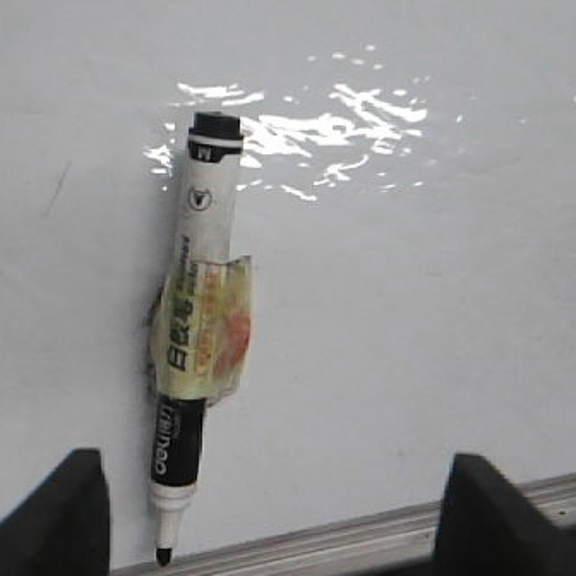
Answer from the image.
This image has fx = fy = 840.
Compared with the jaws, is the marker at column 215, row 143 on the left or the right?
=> left
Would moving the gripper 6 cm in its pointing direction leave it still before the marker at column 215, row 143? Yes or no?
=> yes
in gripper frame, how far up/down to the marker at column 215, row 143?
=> up: 2.6 cm
